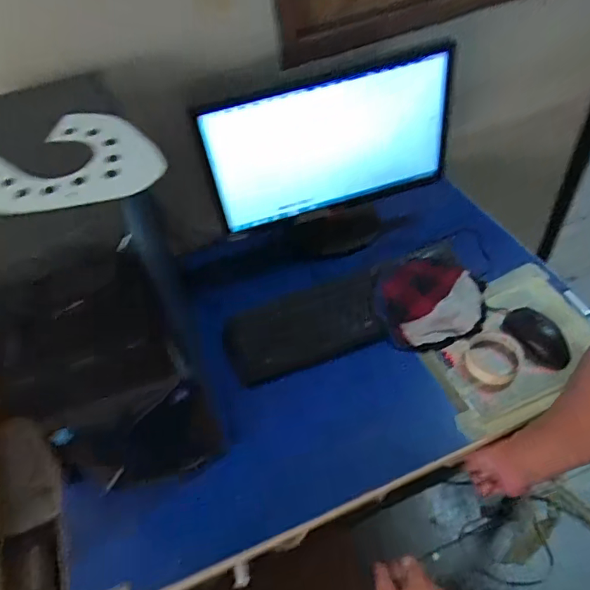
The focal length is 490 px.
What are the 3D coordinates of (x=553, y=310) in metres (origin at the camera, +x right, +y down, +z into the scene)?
(0.444, 0.027, 0.839)

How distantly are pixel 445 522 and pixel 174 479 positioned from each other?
95.1 cm

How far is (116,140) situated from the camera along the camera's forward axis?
0.55 metres

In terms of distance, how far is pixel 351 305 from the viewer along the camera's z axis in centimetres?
86.5

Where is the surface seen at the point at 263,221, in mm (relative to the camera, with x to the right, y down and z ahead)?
(-60, -141, 934)

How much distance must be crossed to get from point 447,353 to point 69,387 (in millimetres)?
569

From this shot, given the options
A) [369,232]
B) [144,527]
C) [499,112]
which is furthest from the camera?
[499,112]

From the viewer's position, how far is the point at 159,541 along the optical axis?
2.358ft

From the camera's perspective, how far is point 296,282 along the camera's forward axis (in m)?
1.01

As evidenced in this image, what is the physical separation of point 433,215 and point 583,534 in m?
1.00

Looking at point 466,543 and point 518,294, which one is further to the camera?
point 466,543

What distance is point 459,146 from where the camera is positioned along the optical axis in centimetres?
110.6

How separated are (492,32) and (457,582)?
1.30m

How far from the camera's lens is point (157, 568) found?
705 millimetres

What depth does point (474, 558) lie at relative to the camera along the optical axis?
131.8 centimetres

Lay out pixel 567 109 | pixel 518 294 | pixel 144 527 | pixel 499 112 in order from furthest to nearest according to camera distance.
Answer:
pixel 567 109 > pixel 499 112 > pixel 518 294 > pixel 144 527

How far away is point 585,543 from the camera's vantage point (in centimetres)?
129.8

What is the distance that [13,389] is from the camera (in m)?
0.48

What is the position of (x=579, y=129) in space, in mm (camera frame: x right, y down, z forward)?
(811, -472, 1393)

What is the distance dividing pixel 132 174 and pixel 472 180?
98.4cm

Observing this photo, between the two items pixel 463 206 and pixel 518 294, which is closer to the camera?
pixel 518 294

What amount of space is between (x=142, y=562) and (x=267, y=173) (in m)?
0.64

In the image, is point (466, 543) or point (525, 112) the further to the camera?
point (466, 543)
